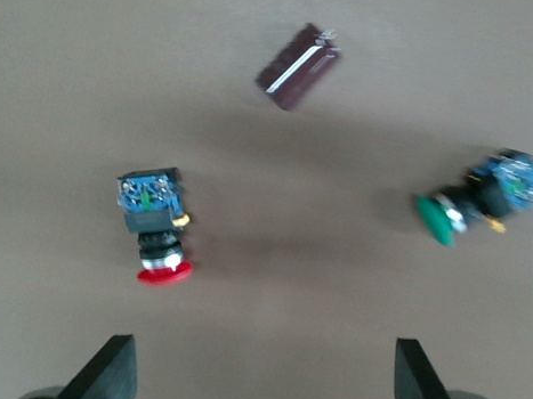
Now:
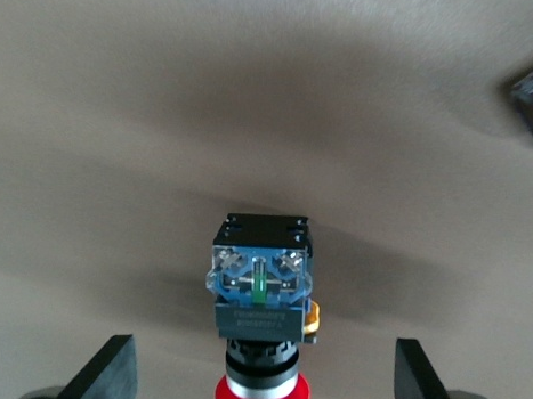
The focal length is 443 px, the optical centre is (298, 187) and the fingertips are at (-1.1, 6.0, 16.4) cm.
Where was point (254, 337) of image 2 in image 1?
[147, 229]
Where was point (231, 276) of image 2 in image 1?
[130, 197]
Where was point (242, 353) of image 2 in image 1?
[145, 242]
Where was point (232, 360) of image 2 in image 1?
[141, 248]
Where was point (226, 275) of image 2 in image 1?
[128, 196]
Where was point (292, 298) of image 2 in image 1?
[164, 204]
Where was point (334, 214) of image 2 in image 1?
[193, 165]
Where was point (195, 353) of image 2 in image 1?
[130, 264]
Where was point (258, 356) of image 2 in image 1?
[153, 241]
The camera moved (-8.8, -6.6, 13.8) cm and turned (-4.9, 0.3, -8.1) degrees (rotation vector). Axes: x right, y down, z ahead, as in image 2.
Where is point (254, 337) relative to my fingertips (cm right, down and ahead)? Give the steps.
Match in image 1: (147, 229)
Lens distortion: small
Without the rotation = (147, 229) rotated by (4.9, -0.3, 8.1) degrees = (143, 169)
Disparity in y = 169 - 337 = -168 px
Pixels from centre = 169 - 187 = -18 px
Depth = (focal length × move down - pixels from centre × move ahead) / disparity = (443 × (-6.6) - (-18) × 13.8) / (-168) = (-2923.8 - (-248.4)) / (-168) = -2675.4 / (-168) = 15.9 cm
Right of the camera = (x - centre x) × depth / focal length = (254 - 298) × 15.9 / 443 = -1.6 cm
Down from the camera = (y - centre y) × depth / focal length = (337 - 187) × 15.9 / 443 = 5.4 cm
From the fingertips = (right, down, depth) - fingertips = (-1.6, 5.4, 15.9) - (-1.1, 6.0, 16.4) = (-0.5, -0.6, -0.5) cm
Between the fingers? yes
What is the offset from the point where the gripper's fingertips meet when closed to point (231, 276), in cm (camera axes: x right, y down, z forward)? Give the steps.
Match in image 1: (130, 197)
Lens distortion: small
Without the rotation = (130, 197) rotated by (4.9, -0.3, 8.1) degrees = (130, 135)
Disparity in y = 135 - 276 = -141 px
Pixels from centre = 135 - 187 = -52 px
Depth = (focal length × move down - pixels from centre × move ahead) / disparity = (443 × (-6.6) - (-52) × 13.8) / (-141) = (-2923.8 - (-717.6)) / (-141) = -2206.2 / (-141) = 15.6 cm
Right of the camera = (x - centre x) × depth / focal length = (231 - 298) × 15.6 / 443 = -2.4 cm
Down from the camera = (y - centre y) × depth / focal length = (276 - 187) × 15.6 / 443 = 3.1 cm
From the fingertips = (right, down, depth) - fingertips = (-2.4, 3.1, 15.6) - (-1.1, 6.0, 16.4) = (-1.3, -2.9, -0.8) cm
Between the fingers? no
